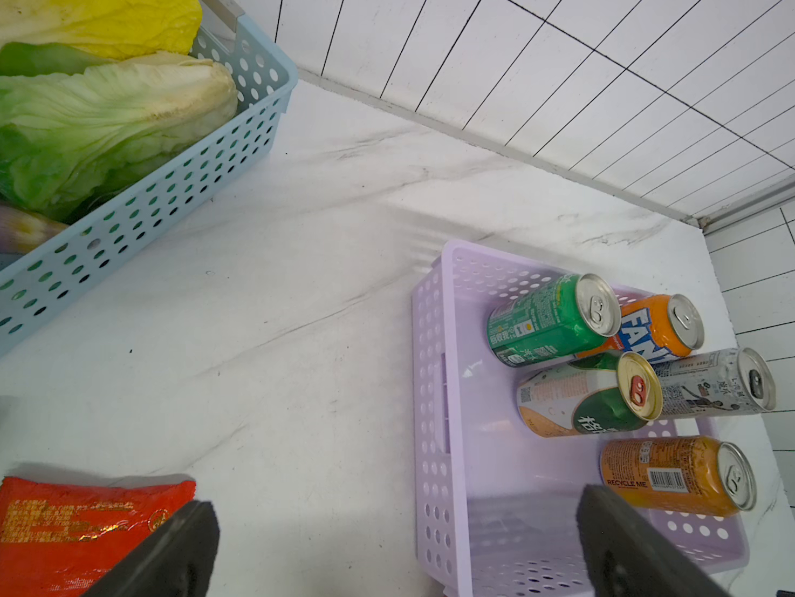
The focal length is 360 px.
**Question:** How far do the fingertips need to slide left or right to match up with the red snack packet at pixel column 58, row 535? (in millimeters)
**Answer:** 179 millimeters left

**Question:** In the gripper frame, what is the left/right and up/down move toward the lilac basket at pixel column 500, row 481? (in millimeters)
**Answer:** 121 millimeters right / 214 millimeters down

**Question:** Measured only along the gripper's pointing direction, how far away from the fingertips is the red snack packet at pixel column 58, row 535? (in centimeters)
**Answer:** approximately 6.5 centimeters

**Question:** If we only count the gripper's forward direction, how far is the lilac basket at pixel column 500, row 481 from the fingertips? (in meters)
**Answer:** approximately 0.180 meters

